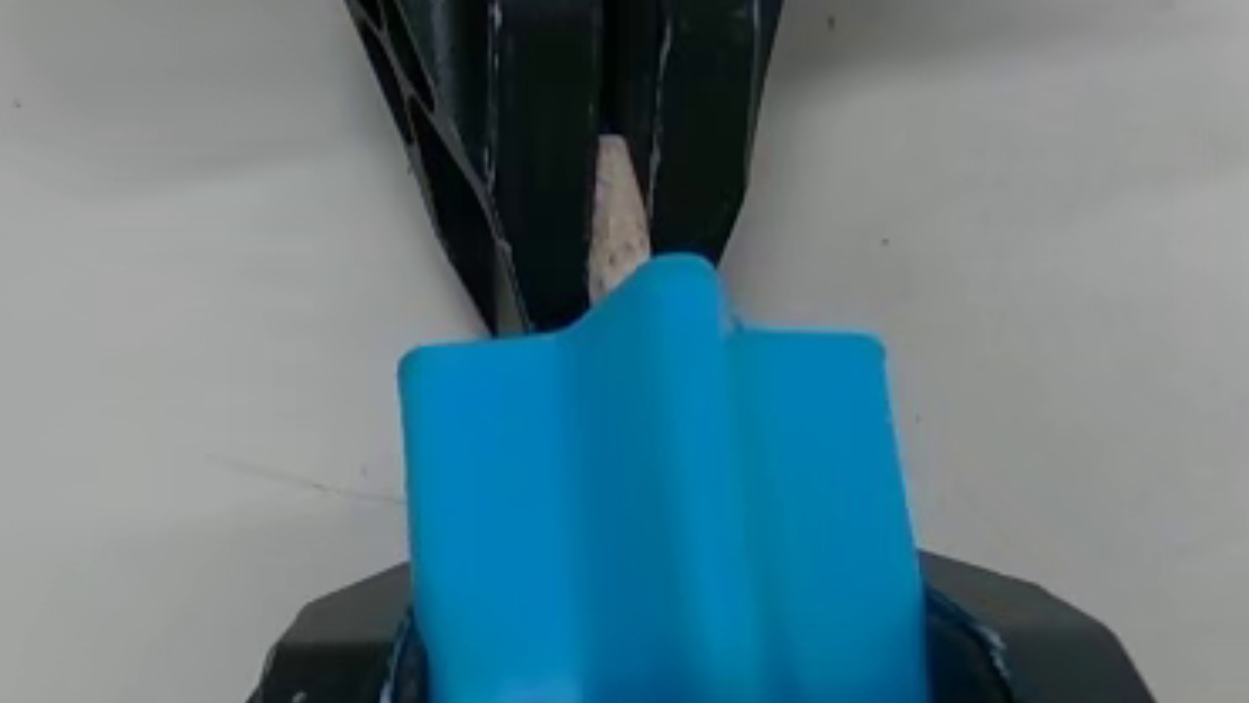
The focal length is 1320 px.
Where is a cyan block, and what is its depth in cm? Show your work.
Location: (668, 583)
Opposite edges: (413, 546), (908, 496)
Apparent span = √((908 - 413)² + (546 - 496)²) = 498 px
Physical span ≈ 3.0 cm
Depth = focal length × physical span / apparent span = 1320 × 3.0 / 498 = 8.0 cm
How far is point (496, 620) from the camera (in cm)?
7.8
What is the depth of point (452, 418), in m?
0.08
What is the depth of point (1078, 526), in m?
0.11
